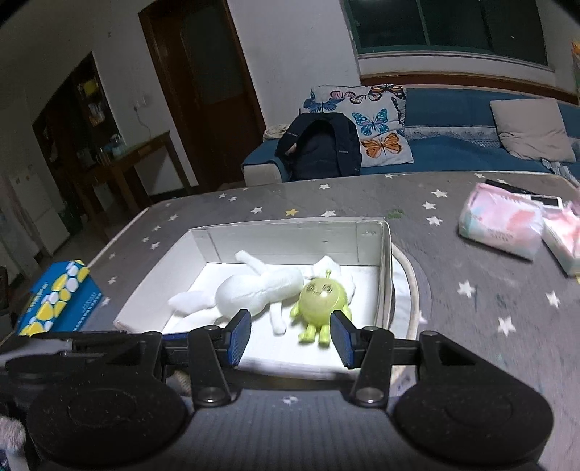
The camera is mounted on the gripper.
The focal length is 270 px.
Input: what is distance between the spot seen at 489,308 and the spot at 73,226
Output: 4.69 metres
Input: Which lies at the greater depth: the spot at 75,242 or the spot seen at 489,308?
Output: The spot at 75,242
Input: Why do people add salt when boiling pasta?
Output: Salt in the water seasons the pasta as it cooks.
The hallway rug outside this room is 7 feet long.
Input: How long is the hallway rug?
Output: The hallway rug is 7 feet long.
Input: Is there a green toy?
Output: Yes, there is a green toy in the white box.
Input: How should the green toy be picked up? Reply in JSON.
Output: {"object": "green toy", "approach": "from above", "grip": "gently around the body", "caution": "avoid hitting the box walls"}
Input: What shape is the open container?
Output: Rectangular, with an open top
